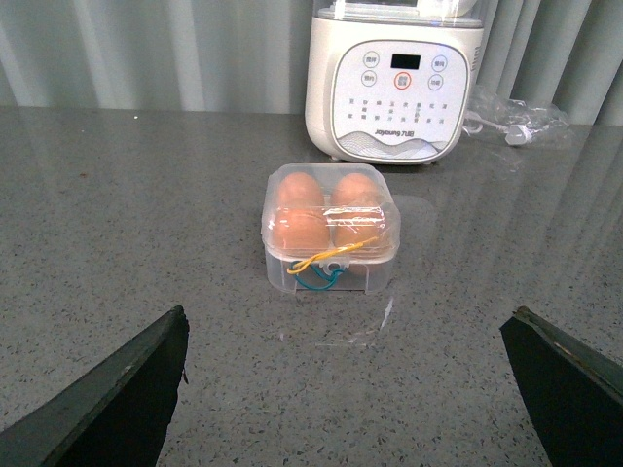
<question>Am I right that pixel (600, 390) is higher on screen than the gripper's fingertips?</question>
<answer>no</answer>
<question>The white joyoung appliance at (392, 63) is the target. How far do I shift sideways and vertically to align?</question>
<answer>right: 80 mm, up: 25 mm</answer>
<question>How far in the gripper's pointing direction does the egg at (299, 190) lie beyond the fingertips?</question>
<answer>209 mm</answer>
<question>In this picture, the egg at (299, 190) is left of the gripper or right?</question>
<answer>left</answer>
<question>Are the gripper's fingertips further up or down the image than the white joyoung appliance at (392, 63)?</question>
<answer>down</answer>
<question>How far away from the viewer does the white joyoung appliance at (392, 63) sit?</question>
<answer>415 mm</answer>
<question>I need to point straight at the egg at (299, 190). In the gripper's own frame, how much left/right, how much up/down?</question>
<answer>left: 18 mm, down: 51 mm</answer>
